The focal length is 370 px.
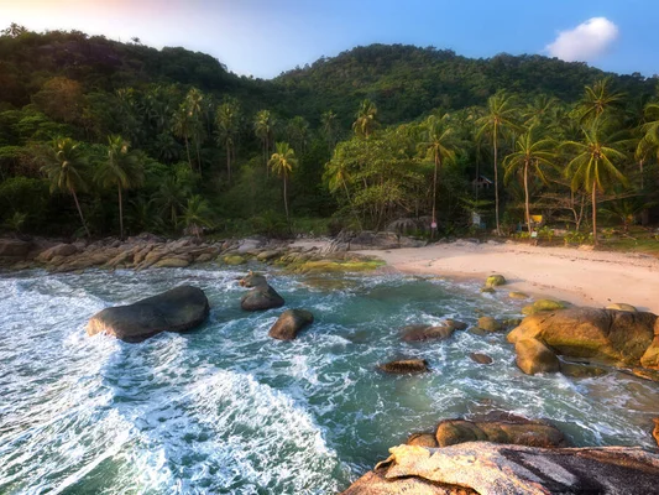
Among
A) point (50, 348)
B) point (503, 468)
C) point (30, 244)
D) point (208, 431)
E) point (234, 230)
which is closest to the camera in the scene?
point (503, 468)

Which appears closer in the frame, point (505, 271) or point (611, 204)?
point (505, 271)

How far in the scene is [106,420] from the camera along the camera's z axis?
955 centimetres

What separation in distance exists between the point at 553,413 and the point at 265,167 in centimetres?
4977

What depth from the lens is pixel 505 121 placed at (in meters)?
35.4

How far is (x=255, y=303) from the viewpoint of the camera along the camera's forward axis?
62.3 feet

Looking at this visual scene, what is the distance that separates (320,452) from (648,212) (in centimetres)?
4211

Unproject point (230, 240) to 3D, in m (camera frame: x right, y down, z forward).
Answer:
(-10.66, -0.74, 40.43)

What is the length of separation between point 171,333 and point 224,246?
22618 mm

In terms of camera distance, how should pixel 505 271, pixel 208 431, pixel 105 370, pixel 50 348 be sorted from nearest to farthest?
pixel 208 431 → pixel 105 370 → pixel 50 348 → pixel 505 271

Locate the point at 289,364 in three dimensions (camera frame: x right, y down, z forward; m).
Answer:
(-1.36, 4.01, 12.88)

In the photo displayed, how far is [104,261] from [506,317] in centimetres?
3119

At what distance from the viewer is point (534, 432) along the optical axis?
8.35 m

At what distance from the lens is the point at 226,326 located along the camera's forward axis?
16.8 m

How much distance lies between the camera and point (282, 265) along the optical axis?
101 ft

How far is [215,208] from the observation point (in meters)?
49.7

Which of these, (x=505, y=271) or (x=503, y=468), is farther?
(x=505, y=271)

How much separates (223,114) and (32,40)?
48061mm

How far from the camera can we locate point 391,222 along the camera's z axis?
3984cm

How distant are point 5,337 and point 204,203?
2852 cm

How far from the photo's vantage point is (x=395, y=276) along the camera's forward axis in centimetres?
2514

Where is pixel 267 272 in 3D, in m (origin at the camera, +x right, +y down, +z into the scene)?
(-4.66, 1.90, 28.27)
